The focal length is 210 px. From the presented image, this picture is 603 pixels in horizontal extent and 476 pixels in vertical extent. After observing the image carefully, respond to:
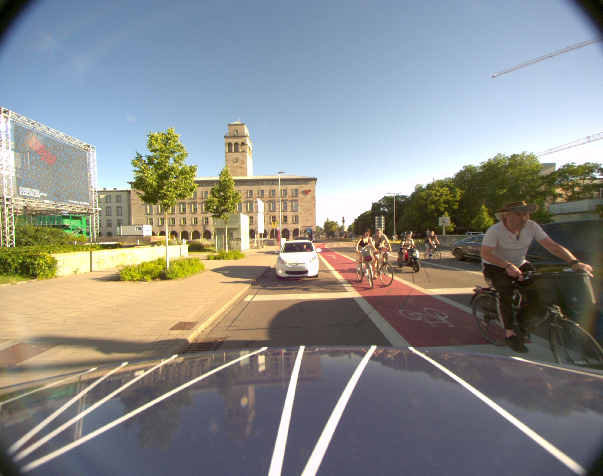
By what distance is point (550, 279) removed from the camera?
87.8 inches

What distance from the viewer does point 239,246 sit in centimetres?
2232

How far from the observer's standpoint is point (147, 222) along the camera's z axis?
67273 millimetres

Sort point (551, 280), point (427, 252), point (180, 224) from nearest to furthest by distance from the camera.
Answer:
point (551, 280) < point (427, 252) < point (180, 224)

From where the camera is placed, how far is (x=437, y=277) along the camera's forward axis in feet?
25.6

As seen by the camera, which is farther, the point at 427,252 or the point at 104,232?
the point at 104,232

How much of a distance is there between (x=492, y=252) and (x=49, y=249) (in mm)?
19901

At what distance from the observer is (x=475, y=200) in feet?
209

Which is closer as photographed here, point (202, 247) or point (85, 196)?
point (85, 196)

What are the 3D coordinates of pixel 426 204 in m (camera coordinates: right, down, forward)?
(38.56, -11.03, 65.83)

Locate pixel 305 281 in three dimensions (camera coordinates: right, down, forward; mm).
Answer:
(88, 1573, 8064)

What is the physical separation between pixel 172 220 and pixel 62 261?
67855 mm

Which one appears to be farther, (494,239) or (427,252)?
(427,252)

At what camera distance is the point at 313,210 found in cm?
6675

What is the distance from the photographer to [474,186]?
67.9 m

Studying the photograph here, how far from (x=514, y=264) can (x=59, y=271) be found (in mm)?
13316

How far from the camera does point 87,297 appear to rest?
590cm

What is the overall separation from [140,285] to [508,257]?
9.69 m

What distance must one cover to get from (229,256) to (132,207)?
72619 millimetres

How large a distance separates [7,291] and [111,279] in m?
2.45

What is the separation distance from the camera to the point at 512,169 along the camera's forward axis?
6149cm

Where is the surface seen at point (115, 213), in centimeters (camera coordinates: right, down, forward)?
(-6264, -896, 7074)

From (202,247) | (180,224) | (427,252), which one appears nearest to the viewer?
(427,252)
